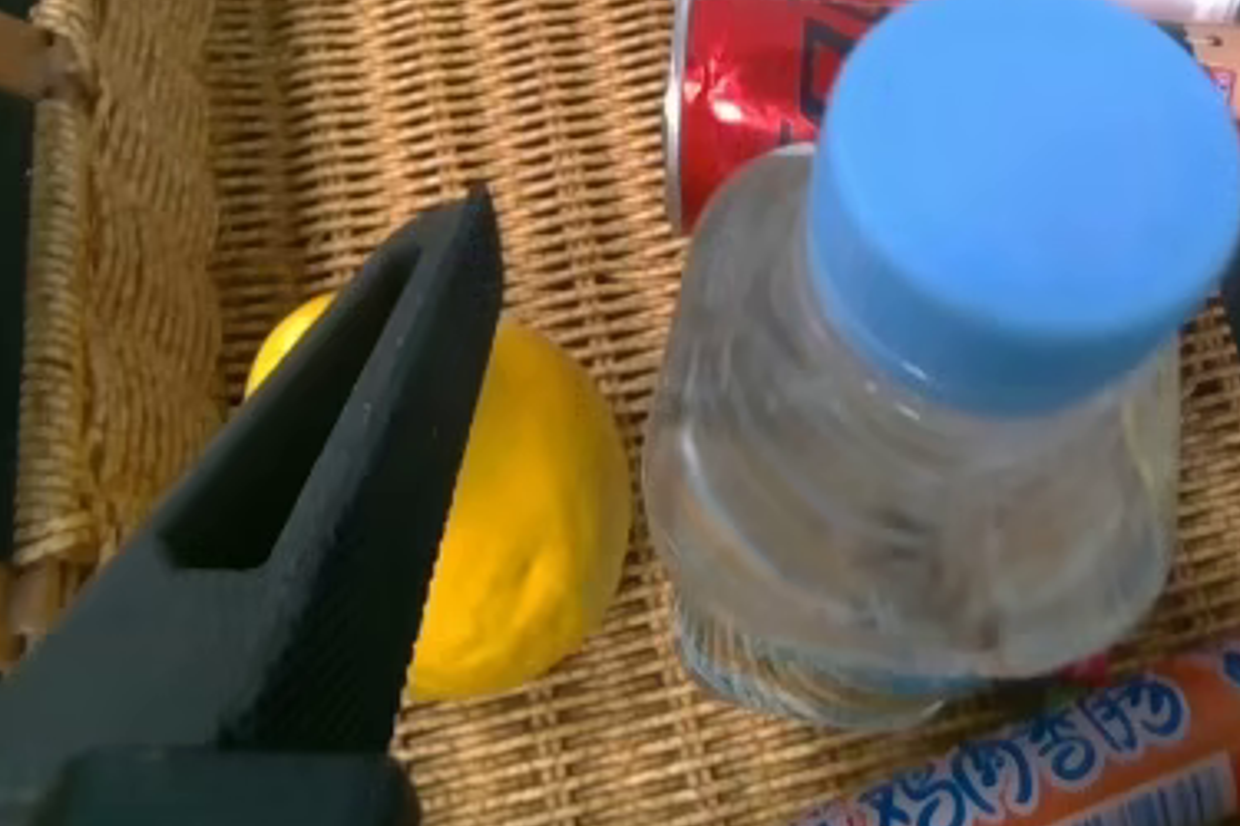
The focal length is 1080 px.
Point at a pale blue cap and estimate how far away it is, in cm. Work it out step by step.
Position in the image: (1033, 166)
Opposite edges: (822, 134), (1221, 267)
Size in pixels = sqrt((1221 - 822)**2 + (267 - 134)**2) = 421 px
True size ~ 3.0 cm
Distance = focal length * true size / size in pixels = 1080 * 3.0 / 421 = 7.7 cm
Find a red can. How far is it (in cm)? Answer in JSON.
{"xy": [762, 44], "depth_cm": 22.2}
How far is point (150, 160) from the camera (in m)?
0.235
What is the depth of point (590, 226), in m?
0.274
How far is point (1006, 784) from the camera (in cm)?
19.4
